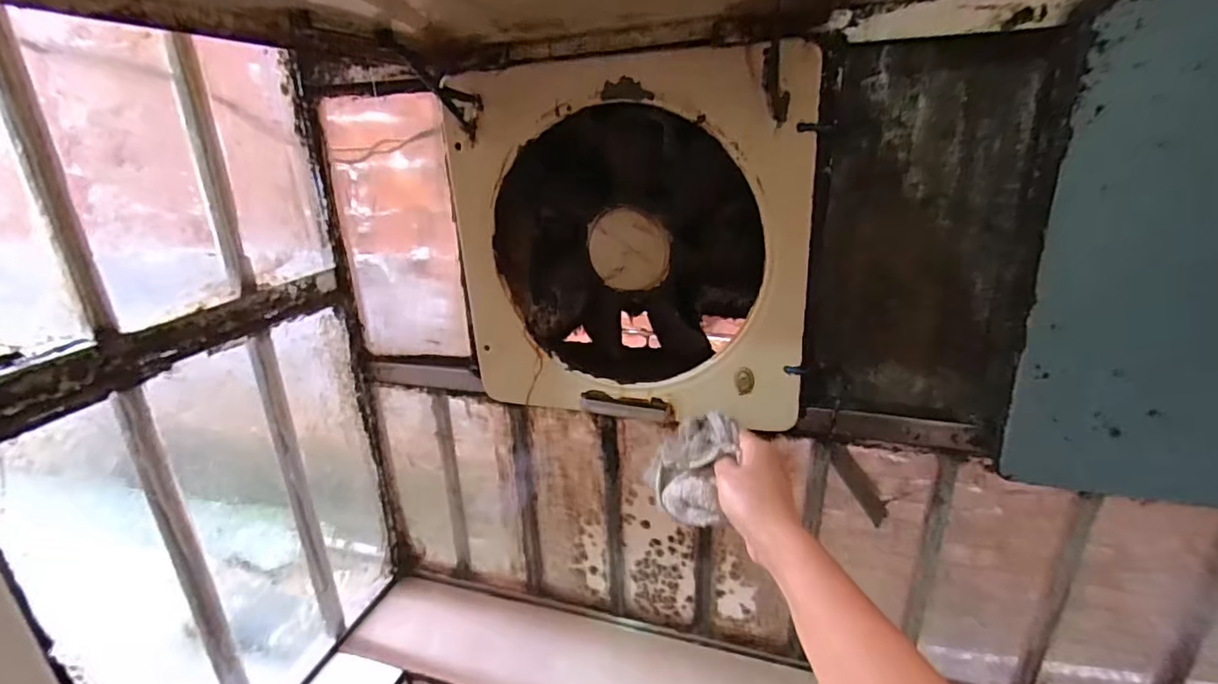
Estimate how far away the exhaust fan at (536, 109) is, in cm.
54.1
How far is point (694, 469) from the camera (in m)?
0.46
